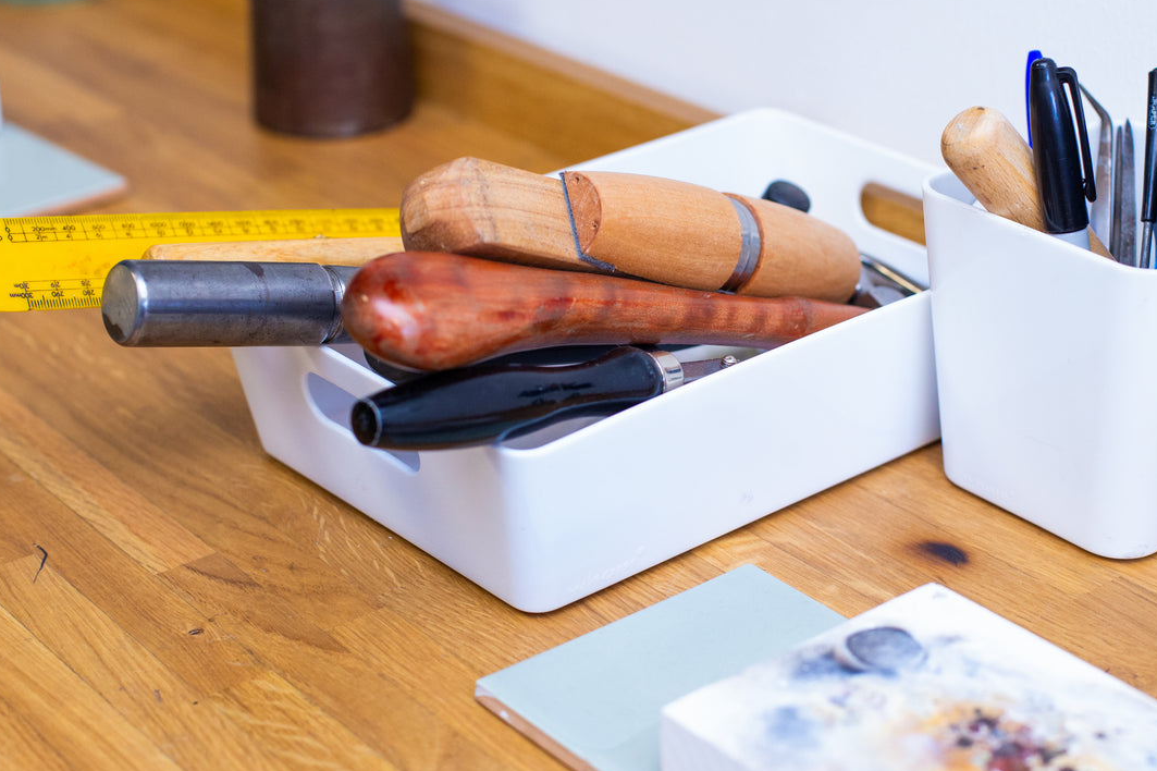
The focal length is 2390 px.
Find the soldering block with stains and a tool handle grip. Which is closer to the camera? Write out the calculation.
Soldering block with stains: pixel (988, 768), depth: about 65.6 cm
Tool handle grip: pixel (551, 309), depth: about 73.6 cm
Depths: 65.6 < 73.6
Closer: soldering block with stains
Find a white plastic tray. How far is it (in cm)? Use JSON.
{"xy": [653, 444], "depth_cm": 76.8}
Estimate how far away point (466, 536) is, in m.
0.78
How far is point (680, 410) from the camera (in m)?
0.77
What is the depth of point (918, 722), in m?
0.67
